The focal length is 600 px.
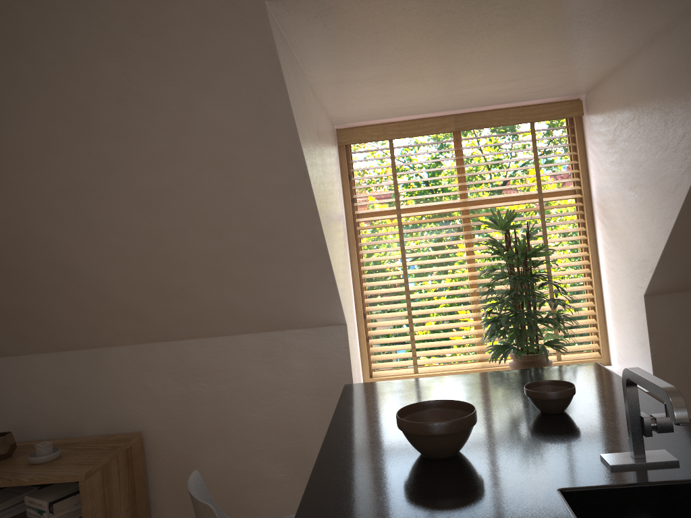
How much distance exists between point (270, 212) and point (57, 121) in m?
0.82

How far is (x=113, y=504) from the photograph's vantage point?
2730mm

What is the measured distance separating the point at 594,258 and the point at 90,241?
2.72m

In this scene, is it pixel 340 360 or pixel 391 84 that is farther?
pixel 340 360

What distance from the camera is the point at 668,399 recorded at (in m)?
1.13

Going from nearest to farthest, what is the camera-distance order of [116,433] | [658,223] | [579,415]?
[579,415] → [658,223] → [116,433]

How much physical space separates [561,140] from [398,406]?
2.25 m

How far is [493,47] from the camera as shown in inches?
93.0

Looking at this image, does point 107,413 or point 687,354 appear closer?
point 687,354

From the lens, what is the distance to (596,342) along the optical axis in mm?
3537

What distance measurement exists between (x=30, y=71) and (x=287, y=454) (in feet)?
6.98

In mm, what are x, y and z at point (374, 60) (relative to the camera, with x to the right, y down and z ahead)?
(114, -686, 2367)

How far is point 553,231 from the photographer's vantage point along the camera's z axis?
350 cm

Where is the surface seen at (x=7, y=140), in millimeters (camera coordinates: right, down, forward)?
(-1168, -322, 2067)

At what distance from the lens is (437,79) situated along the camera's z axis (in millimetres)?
2760

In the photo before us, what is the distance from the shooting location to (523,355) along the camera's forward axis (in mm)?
3070

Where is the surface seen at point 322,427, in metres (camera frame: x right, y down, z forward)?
(-0.12, 0.98, 3.03)

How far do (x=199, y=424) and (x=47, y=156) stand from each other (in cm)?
161

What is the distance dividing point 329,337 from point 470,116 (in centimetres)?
153

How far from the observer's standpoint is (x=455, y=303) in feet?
11.9

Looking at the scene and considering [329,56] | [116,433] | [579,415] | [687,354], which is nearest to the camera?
[579,415]

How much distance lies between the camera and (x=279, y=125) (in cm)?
205

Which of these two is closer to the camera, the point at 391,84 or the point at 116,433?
the point at 391,84
